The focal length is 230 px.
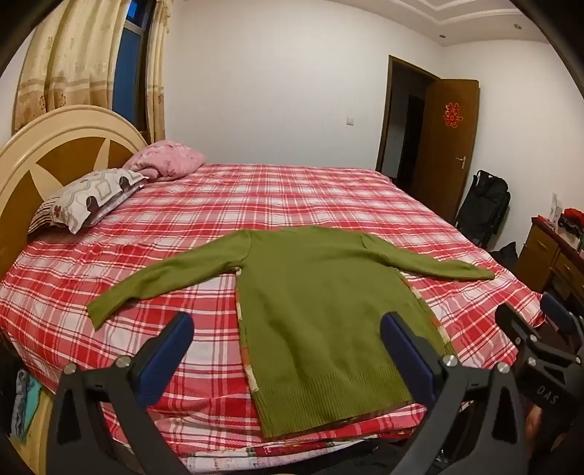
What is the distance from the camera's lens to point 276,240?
59.1 centimetres

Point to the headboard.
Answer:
(55, 146)

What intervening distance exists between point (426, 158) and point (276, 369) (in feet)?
10.526

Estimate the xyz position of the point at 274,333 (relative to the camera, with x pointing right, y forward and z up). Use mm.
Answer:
(-20, 346, -140)

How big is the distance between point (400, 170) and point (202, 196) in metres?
4.340

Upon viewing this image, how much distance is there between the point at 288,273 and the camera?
47.5cm

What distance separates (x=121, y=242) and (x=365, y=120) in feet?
8.507

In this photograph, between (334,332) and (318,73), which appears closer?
(334,332)

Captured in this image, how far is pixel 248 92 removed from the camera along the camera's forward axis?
70.96 inches

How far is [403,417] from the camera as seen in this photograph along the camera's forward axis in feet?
0.707

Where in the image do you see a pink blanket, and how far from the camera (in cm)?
(168, 161), 106.1 cm

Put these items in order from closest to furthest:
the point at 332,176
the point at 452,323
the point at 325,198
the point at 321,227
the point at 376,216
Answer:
the point at 452,323
the point at 321,227
the point at 376,216
the point at 325,198
the point at 332,176

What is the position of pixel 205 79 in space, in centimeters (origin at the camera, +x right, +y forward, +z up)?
(-79.7, 162.1, 166.8)

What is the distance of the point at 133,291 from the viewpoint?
14.31 inches

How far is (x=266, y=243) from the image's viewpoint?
573 millimetres

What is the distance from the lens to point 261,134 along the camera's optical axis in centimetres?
206.5

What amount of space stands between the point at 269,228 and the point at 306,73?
2.088 metres

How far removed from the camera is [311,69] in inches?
69.05

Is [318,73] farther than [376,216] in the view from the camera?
Yes
